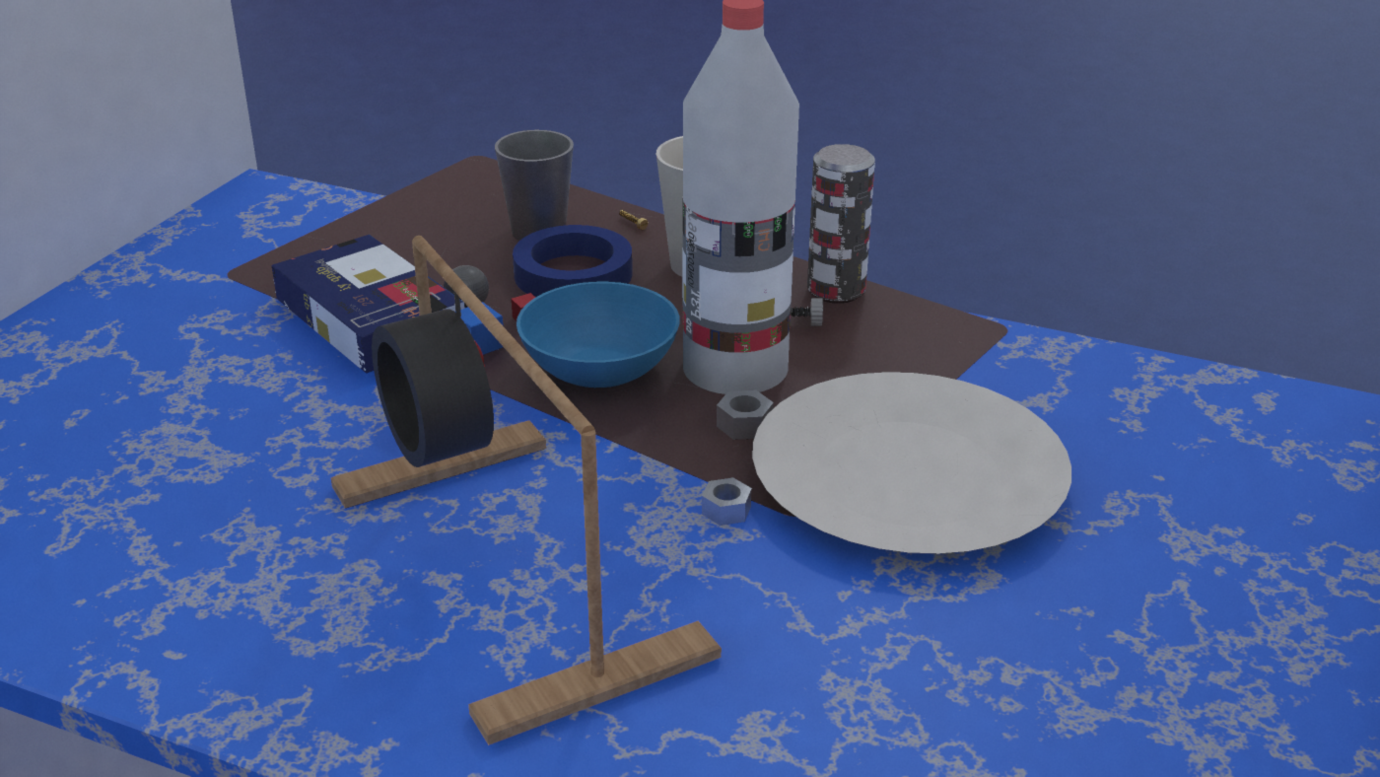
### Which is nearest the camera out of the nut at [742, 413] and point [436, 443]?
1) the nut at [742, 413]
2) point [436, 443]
2) point [436, 443]

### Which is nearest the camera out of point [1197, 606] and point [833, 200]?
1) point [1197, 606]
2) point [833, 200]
1) point [1197, 606]

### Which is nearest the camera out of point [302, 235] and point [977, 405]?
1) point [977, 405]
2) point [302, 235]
1) point [977, 405]

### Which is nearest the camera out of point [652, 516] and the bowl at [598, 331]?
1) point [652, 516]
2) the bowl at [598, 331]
1) point [652, 516]

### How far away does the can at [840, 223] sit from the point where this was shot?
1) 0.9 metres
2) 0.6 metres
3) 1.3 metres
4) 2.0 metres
3) 1.3 metres

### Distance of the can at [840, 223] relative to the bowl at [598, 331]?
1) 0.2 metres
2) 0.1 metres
1) 0.2 metres

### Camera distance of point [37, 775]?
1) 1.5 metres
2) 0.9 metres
1) 1.5 metres

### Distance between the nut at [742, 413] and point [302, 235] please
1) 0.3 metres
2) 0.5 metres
2) 0.5 metres

